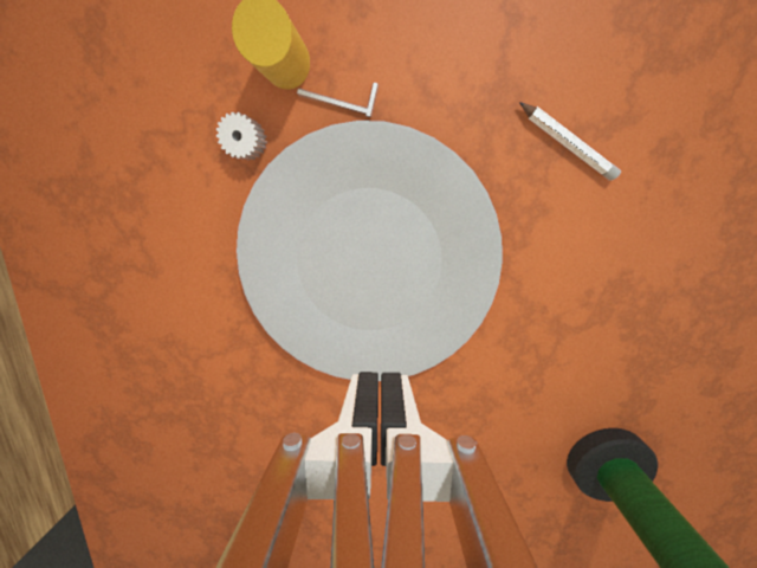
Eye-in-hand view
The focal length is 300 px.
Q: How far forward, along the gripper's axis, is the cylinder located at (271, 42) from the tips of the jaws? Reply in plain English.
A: Along the tool axis, the cylinder located at (271, 42) sits beyond the tool tip by 14.4 cm.
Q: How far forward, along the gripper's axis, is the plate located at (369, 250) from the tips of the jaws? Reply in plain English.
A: Along the tool axis, the plate located at (369, 250) sits beyond the tool tip by 19.2 cm.
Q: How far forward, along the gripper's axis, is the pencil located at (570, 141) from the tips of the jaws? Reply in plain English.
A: Along the tool axis, the pencil located at (570, 141) sits beyond the tool tip by 18.0 cm.
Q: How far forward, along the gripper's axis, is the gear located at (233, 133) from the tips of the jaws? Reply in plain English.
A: Along the tool axis, the gear located at (233, 133) sits beyond the tool tip by 17.8 cm.
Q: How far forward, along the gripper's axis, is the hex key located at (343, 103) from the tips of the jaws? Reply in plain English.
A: Along the tool axis, the hex key located at (343, 103) sits beyond the tool tip by 18.8 cm.
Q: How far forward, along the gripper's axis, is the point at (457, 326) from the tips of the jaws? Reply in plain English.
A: Along the tool axis, the point at (457, 326) sits beyond the tool tip by 18.1 cm.
